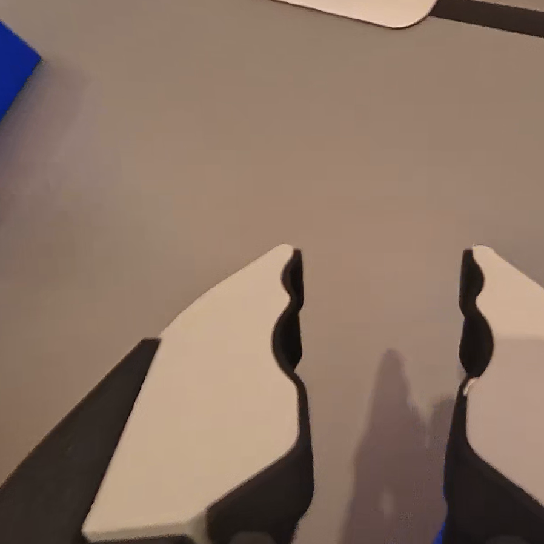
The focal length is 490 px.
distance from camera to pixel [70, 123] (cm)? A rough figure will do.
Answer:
That's 63 centimeters.
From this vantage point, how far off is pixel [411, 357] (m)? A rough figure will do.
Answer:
Pixel [411, 357] sits about 0.35 meters away.
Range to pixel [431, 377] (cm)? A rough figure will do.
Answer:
It's 34 centimeters away.
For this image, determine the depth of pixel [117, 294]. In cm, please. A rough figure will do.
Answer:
That's 52 centimeters.
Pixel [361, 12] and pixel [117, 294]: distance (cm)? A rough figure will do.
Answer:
~36 centimeters
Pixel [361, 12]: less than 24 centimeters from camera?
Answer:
No.
